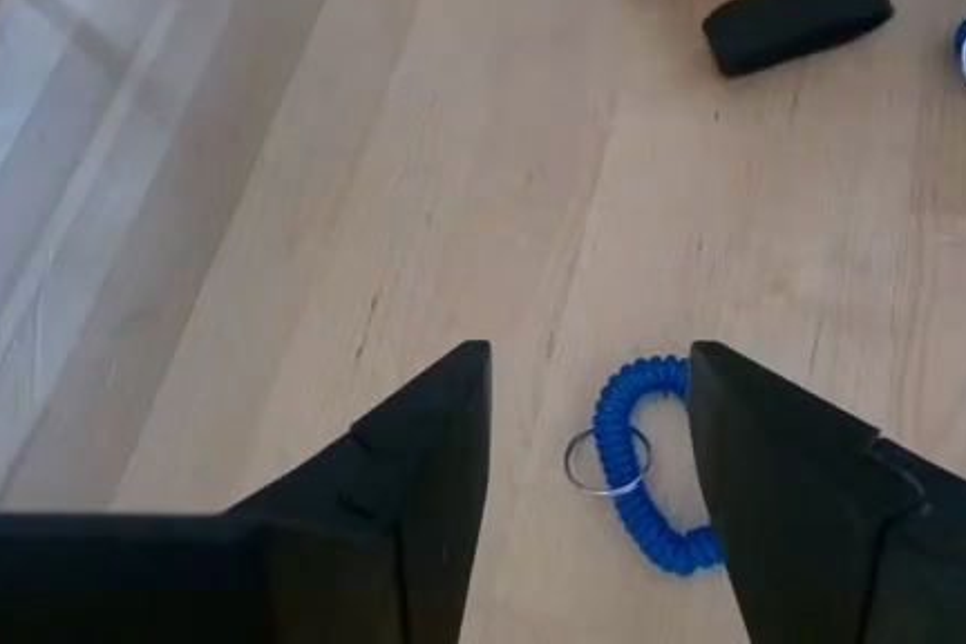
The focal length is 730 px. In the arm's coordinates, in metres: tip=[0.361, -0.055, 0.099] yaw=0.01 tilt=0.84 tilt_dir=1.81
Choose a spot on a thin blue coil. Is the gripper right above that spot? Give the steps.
Thin blue coil: pixel (680, 553)
Going straight down, the gripper lands at: (654, 481)
Gap right in the image: about 0.006 m
Gap up in the image: about -0.020 m
Image right, in the arm's axes = (cos(yaw), sin(yaw)) = (cos(0.01), sin(0.01)) = (1.000, 0.010)
Image up, in the arm's axes = (-sin(yaw), cos(yaw)) = (-0.010, 1.000)
Move = gap right * image right + gap up * image up = 0.006 * (1.000, 0.010) + (-0.020) * (-0.010, 1.000) = (0.006, -0.020) m
New position = tip + move = (0.361, -0.055) + (0.006, -0.020) = (0.367, -0.075) m
Distance to move = sqrt(0.006^2 + (-0.020)^2) = 0.021 m
Lined up (within 0.02 m)? 0.021 >= 0.02, so no
